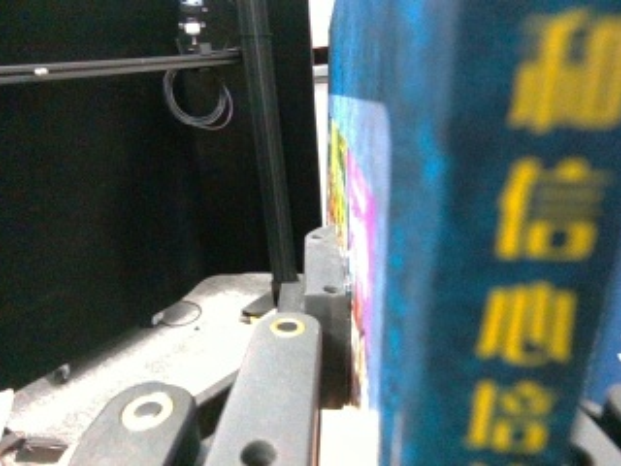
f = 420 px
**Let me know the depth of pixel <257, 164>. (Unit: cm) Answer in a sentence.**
Pixel <257, 164> appears at a camera distance of 164.2 cm.

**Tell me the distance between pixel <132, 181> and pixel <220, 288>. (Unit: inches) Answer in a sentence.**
A straight line from pixel <132, 181> to pixel <220, 288> would be 26.7 in long.

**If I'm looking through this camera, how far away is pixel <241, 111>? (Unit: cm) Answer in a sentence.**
The depth of pixel <241, 111> is 157.9 cm.

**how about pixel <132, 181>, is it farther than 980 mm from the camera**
yes

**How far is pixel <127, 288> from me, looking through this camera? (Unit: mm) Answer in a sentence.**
Pixel <127, 288> is at a depth of 1554 mm.

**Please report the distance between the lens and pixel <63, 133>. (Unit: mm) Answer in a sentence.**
Seen from the camera, pixel <63, 133> lies at a depth of 1249 mm.

